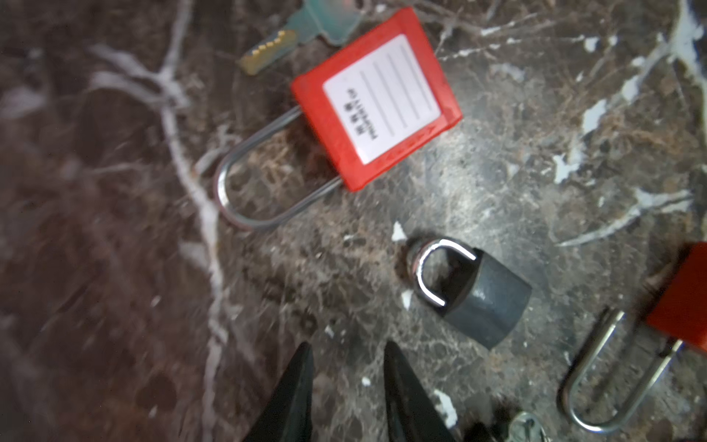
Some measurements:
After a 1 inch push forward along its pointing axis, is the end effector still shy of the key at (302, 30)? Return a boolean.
true

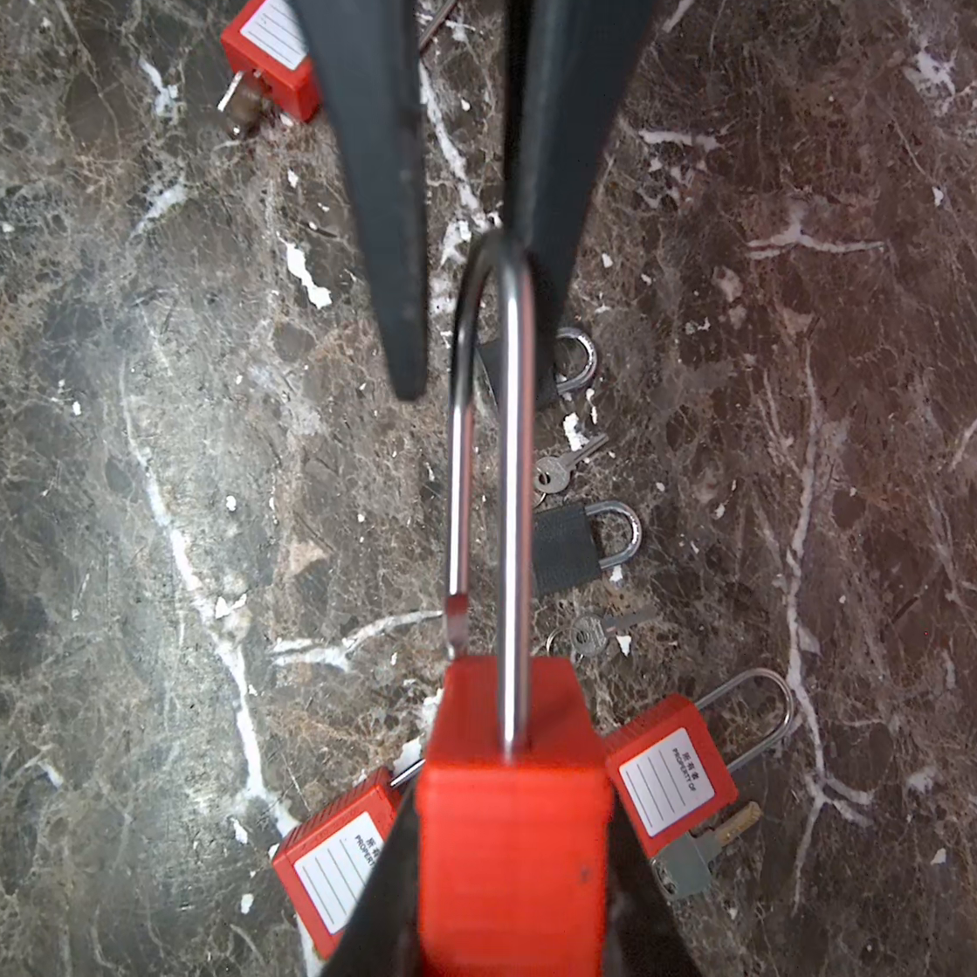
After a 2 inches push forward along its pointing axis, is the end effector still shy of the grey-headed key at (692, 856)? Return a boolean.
true

